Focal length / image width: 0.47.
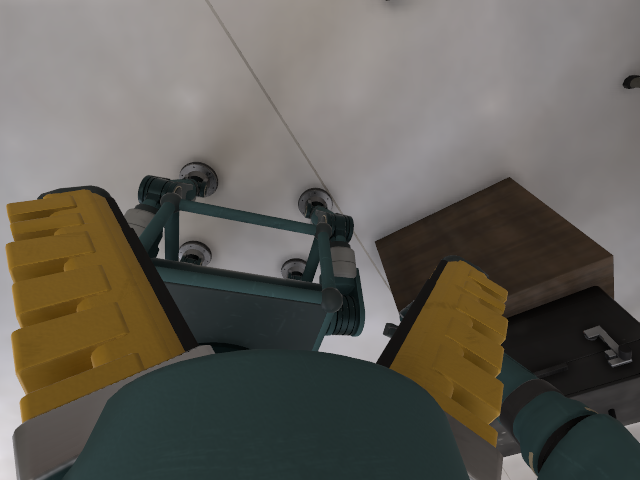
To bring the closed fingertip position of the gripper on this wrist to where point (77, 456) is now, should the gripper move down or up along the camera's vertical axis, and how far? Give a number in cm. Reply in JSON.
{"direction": "down", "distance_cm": 2.2}

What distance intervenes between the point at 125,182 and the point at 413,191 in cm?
78.5

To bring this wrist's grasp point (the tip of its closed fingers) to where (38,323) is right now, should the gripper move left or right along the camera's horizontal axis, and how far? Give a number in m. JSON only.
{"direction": "left", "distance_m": 0.038}

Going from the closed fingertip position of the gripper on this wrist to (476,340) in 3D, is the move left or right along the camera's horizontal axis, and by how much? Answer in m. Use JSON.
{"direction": "right", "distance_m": 0.053}

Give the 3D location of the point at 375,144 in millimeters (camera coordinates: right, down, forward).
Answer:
(143, -247, 810)

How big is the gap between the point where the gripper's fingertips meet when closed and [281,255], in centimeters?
89.2

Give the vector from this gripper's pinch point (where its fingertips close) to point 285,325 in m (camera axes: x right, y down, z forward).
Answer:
(-0.037, 0.115, 0.329)

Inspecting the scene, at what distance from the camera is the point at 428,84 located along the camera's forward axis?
2.409 ft

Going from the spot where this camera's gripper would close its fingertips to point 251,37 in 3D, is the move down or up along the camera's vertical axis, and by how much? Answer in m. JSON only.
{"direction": "up", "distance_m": 0.434}

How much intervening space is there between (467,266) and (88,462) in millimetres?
112

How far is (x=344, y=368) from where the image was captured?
0.045m

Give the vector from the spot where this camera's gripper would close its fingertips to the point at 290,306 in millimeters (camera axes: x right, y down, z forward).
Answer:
(-27, 83, 308)

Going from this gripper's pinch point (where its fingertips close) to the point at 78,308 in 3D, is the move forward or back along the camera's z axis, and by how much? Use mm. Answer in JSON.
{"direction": "back", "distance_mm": 55}

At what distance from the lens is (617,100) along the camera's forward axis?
780 mm

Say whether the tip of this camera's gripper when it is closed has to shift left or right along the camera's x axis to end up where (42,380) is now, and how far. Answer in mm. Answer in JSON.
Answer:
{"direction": "left", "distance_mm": 34}

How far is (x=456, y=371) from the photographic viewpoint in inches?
2.83

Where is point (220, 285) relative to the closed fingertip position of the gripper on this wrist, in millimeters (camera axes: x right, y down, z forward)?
(-115, 51, 284)

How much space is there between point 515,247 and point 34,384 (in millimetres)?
823

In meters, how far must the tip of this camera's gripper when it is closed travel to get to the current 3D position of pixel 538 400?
0.286

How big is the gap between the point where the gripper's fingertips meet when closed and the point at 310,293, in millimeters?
315
